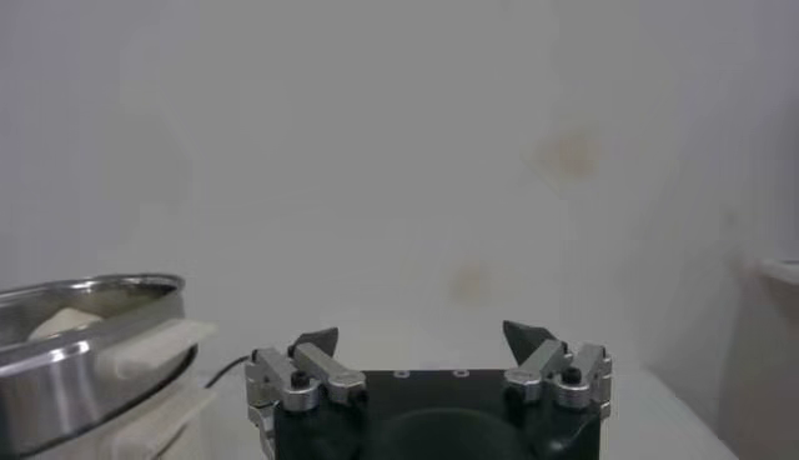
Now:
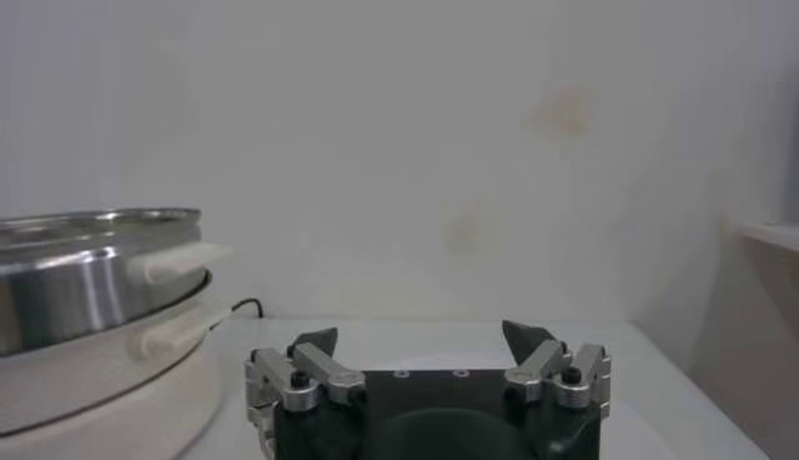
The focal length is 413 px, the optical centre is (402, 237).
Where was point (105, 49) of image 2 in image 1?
[97, 108]
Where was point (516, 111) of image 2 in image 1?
[515, 156]
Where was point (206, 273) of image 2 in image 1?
[191, 350]
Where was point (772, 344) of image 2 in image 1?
out of view
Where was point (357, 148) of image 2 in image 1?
[353, 198]
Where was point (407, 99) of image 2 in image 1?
[403, 147]
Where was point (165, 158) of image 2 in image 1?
[157, 214]
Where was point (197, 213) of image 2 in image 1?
[181, 281]
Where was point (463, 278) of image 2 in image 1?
[468, 328]
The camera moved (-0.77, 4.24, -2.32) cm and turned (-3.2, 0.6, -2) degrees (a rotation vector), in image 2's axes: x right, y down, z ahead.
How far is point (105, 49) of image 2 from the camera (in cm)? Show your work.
Same point in image 1: (97, 108)
Lens distortion: small
With the camera's turn undone = (97, 108) rotated by (3.2, -0.6, 2) degrees = (89, 70)
Parallax in y = 70 − 49 = 21 px
Pixels from centre = 70 − 237 = -167 px
Depth = (focal length × move down − pixels from centre × move ahead) / parallax = (413 × 4.24 − (-167) × (-2.32)) / 21 = (1751.12 − 387.44) / 21 = 1363.68 / 21 = 64.9 cm
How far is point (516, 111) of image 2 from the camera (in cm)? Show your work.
Same point in image 1: (515, 156)
Lens distortion: small
With the camera's turn undone = (515, 156) rotated by (3.2, -0.6, 2) degrees = (515, 136)
Parallax in y = 136 − 111 = 25 px
Pixels from centre = 136 − 237 = -101 px
Depth = (focal length × move down − pixels from centre × move ahead) / parallax = (413 × 4.24 − (-101) × (-2.32)) / 25 = (1751.12 − 234.32) / 25 = 1516.8 / 25 = 60.7 cm
